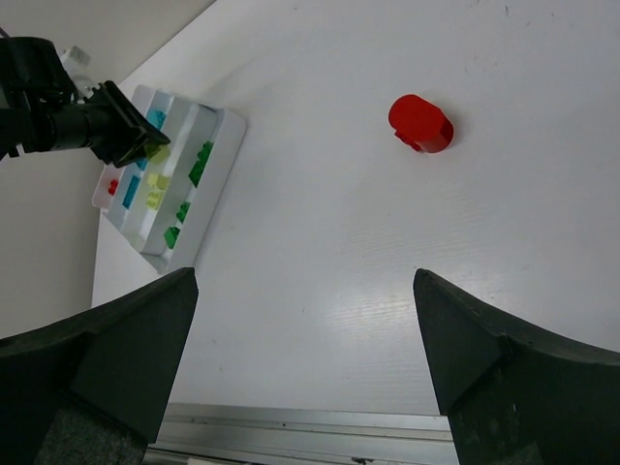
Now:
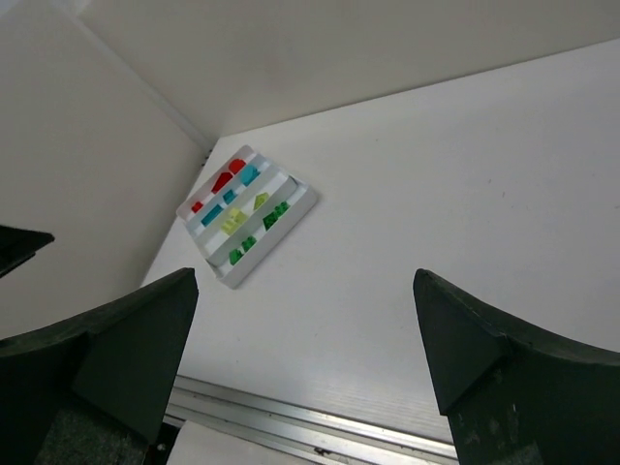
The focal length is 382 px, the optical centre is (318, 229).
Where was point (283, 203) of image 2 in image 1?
[206, 145]
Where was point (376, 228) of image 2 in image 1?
[333, 134]
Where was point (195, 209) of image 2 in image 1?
[112, 191]
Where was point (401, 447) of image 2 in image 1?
hidden
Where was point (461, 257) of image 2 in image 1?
[468, 133]
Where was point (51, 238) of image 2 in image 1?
out of view
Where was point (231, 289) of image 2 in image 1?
hidden
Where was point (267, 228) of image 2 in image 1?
[196, 184]
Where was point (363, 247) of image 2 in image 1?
[325, 167]
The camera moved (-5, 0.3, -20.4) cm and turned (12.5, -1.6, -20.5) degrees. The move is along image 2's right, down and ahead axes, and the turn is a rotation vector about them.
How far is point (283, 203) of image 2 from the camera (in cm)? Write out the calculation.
In image 1: (206, 145)
Lens distortion: small
Corrected for the turn = (206, 145) rotated by (-12.5, 1.6, 20.5) degrees = (241, 198)
Parallax in x = 241 - 283 = -42 px
Pixels from centre = 241 - 318 = -77 px
Depth = (focal length * move right - pixels from centre * move ahead) / parallax = (382 * (-5) - (-77) * (-20.4)) / (-42) = (-1910 - 1570.8) / (-42) = -3480.8 / (-42) = 82.9 cm
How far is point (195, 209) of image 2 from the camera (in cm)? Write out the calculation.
In image 1: (112, 191)
Lens distortion: small
Corrected for the turn = (112, 191) rotated by (-12.5, 1.6, 20.5) degrees = (140, 207)
Parallax in x = 140 - 195 = -55 px
Pixels from centre = 140 - 318 = -178 px
Depth = (focal length * move right - pixels from centre * move ahead) / parallax = (382 * (-5) - (-178) * (-20.4)) / (-55) = (-1910 - 3631.2) / (-55) = -5541.2 / (-55) = 100.7 cm
